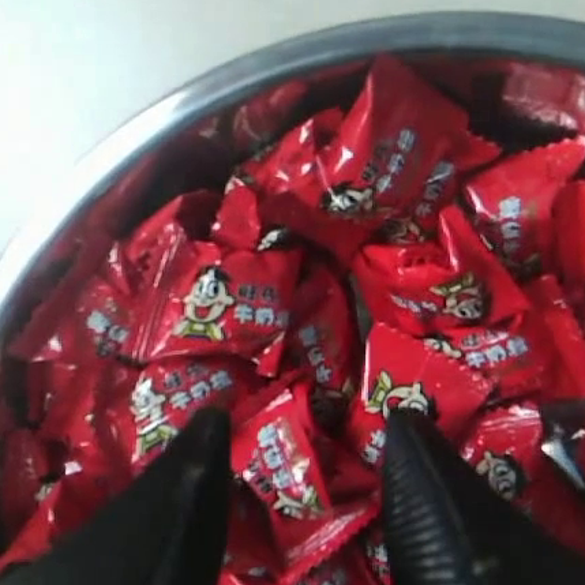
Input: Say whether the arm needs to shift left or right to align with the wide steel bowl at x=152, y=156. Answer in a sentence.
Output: The wide steel bowl at x=152, y=156 is positioned to the gripper's left.
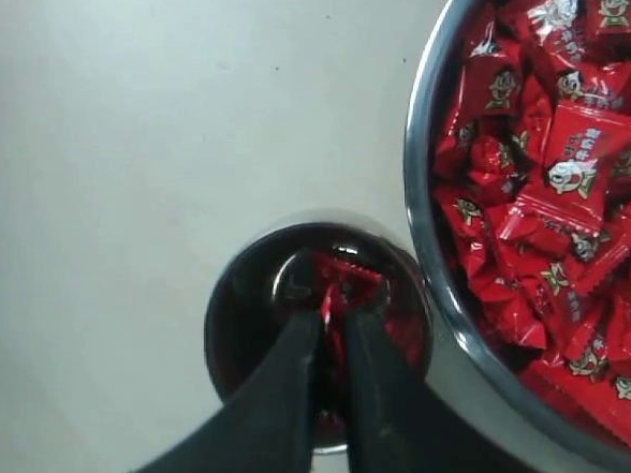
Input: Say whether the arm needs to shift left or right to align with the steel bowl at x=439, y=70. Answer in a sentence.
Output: The steel bowl at x=439, y=70 is positioned to the gripper's right.
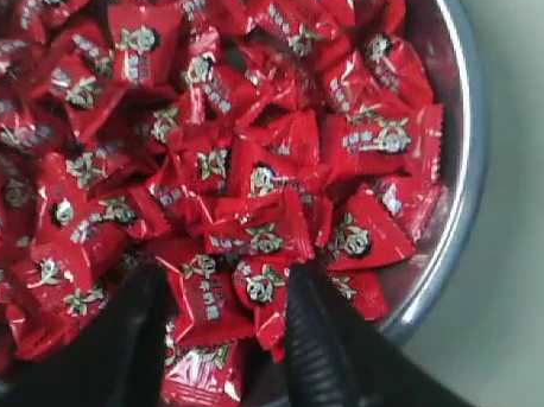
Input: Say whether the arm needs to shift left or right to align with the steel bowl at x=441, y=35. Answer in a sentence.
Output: The steel bowl at x=441, y=35 is positioned to the gripper's right.
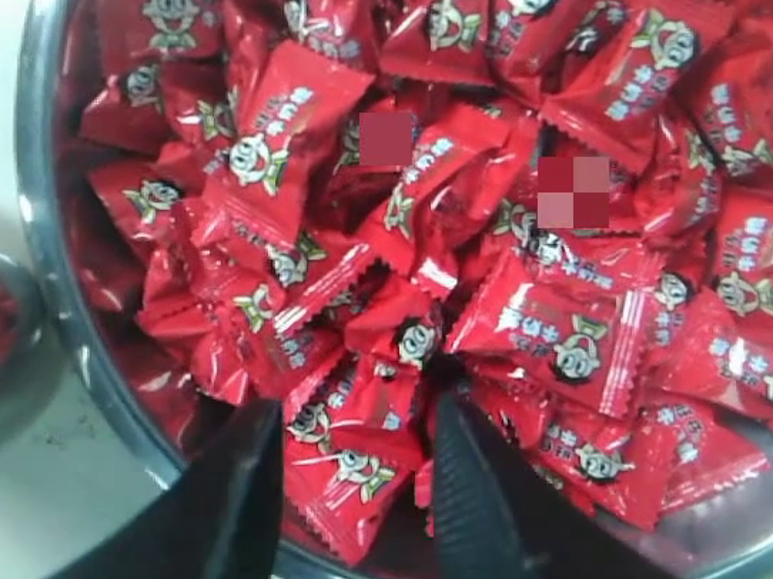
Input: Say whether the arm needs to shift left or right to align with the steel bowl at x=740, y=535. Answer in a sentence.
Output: The steel bowl at x=740, y=535 is positioned to the gripper's right.
